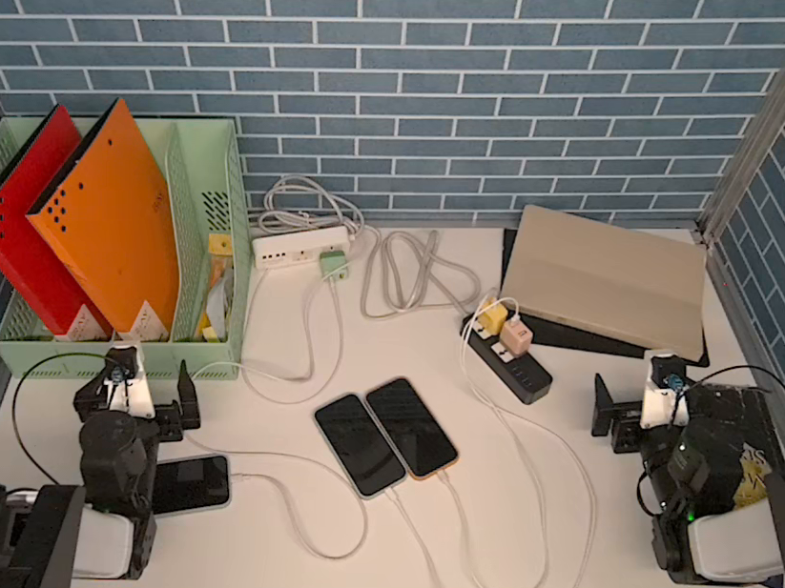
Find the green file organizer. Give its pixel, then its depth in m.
(9, 140), 1.002 m
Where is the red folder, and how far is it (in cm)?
(4, 223), 84.0 cm
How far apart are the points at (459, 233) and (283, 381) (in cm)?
44.1
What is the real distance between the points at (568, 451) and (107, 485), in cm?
60.5
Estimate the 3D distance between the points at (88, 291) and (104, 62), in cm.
35.0
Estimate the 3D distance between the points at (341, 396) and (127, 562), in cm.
40.0
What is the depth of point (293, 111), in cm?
109.2
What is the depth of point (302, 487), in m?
0.93
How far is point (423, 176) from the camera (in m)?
1.19
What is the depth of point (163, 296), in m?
1.04
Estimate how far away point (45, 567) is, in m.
0.47
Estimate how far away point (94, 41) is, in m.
1.00
